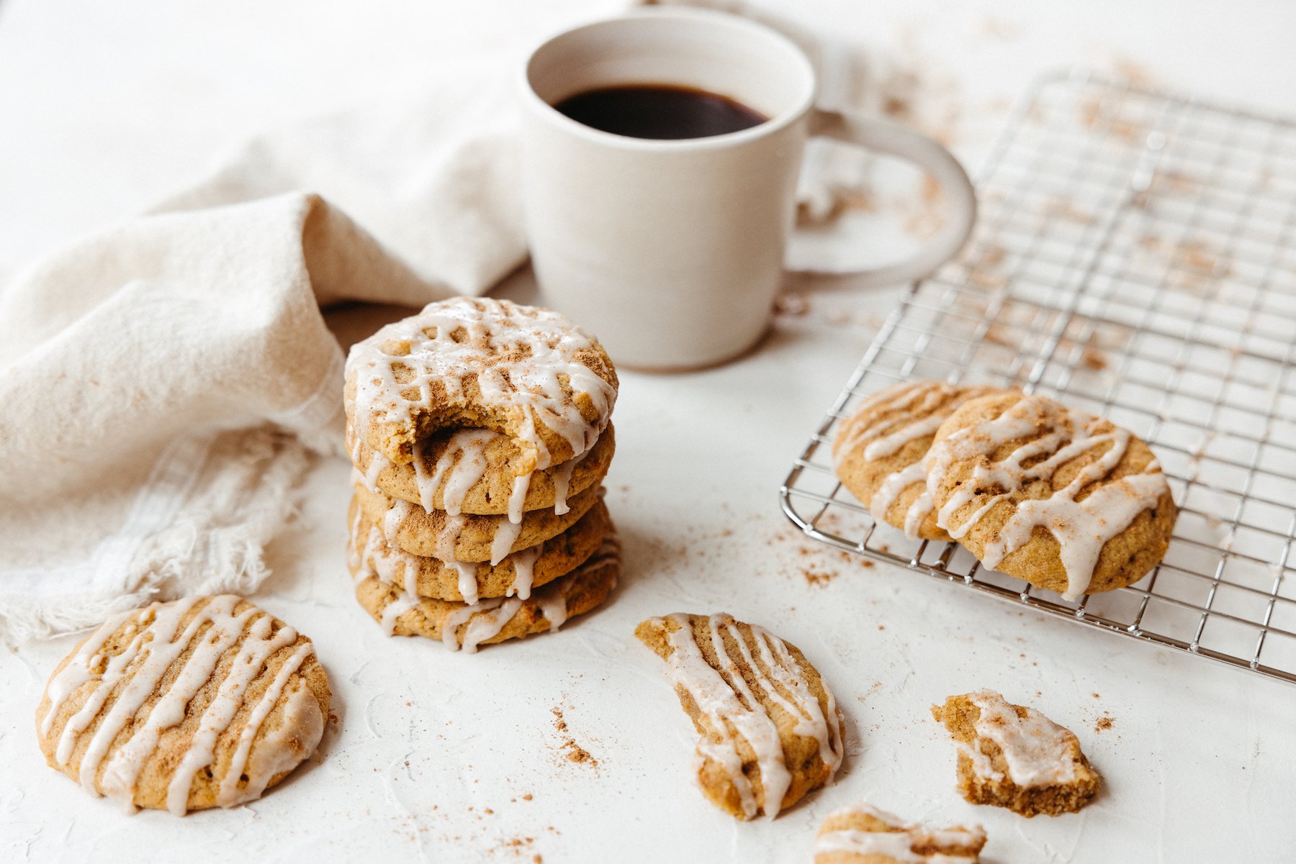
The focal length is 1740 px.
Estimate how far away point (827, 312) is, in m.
0.549
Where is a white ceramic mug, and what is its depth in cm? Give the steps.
Position in the image: (688, 196)
Opposite edges: (525, 203), (952, 157)
Span in the image = √((952 − 525)² + (203 − 157)²) = 429 px
Real span ≈ 12.2 cm
Distance from the camera = focal length × real span ÷ span in the image = 1740 × 12.2 ÷ 429 = 49.5 cm
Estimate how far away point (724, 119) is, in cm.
50.5
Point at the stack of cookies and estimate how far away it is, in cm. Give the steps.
Position in the image: (479, 472)
Opposite edges: (472, 650), (482, 298)
Span in the image = √((482 − 472)² + (650 − 298)²) = 352 px
Real span ≈ 8.3 cm
Distance from the camera = focal length × real span ÷ span in the image = 1740 × 8.3 ÷ 352 = 41.0 cm
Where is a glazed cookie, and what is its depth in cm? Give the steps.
Position in the image: (184, 706)
Opposite edges: (37, 727), (327, 683)
Span in the image = √((327 − 37)² + (727 − 683)²) = 293 px
Real span ≈ 6.8 cm
Distance from the camera = focal length × real span ÷ span in the image = 1740 × 6.8 ÷ 293 = 40.4 cm
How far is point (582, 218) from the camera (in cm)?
48.2
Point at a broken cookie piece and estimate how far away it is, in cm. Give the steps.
Position in the image: (749, 711)
Opposite edges: (680, 613), (803, 794)
Span in the image = √((803 − 680)² + (794 − 613)²) = 219 px
Real span ≈ 5.1 cm
Distance from the camera = focal length × real span ÷ span in the image = 1740 × 5.1 ÷ 219 = 40.5 cm
